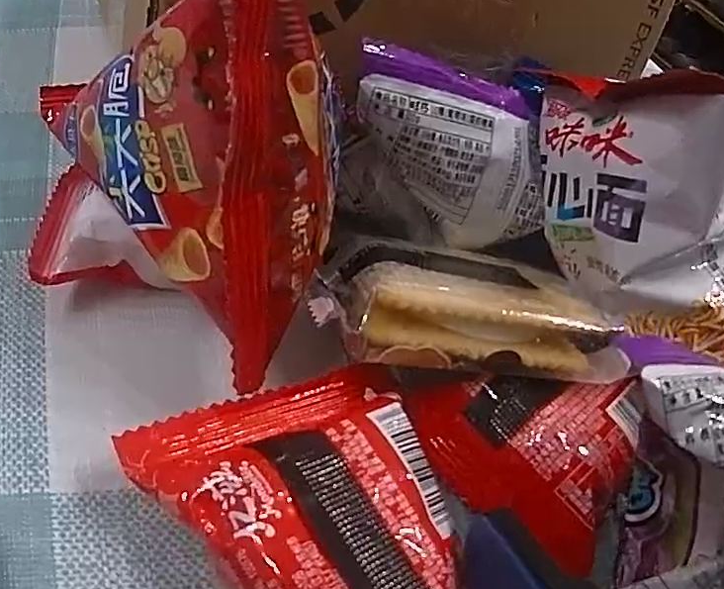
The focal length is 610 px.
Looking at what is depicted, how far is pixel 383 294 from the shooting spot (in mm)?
166

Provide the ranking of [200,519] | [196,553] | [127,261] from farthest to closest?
1. [127,261]
2. [196,553]
3. [200,519]

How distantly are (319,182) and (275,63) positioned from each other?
0.034 m

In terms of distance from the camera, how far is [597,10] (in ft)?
0.845

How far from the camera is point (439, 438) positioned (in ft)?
0.604

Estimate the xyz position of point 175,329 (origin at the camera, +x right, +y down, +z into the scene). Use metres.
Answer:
(-0.062, 0.011, 0.195)

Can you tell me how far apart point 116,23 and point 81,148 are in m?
0.151

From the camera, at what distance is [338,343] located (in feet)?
0.695

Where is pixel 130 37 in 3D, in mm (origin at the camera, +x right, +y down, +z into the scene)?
(-97, -117, 242)

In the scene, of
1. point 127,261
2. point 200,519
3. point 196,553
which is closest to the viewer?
point 200,519

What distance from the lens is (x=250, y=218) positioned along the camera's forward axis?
0.459 ft

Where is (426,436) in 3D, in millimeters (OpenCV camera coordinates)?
(21, 43, 186)

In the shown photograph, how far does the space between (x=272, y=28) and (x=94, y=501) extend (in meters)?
0.130

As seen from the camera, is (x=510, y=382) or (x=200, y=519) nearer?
(x=200, y=519)

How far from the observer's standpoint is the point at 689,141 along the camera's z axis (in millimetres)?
153

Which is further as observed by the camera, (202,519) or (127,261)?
(127,261)

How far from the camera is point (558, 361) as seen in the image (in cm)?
17.8

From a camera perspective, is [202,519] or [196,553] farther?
[196,553]

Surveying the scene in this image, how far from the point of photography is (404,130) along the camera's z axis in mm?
195

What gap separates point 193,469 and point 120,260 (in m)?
0.085

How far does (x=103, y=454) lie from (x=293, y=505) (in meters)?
0.067

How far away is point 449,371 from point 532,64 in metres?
0.166

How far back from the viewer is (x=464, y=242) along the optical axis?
229 mm
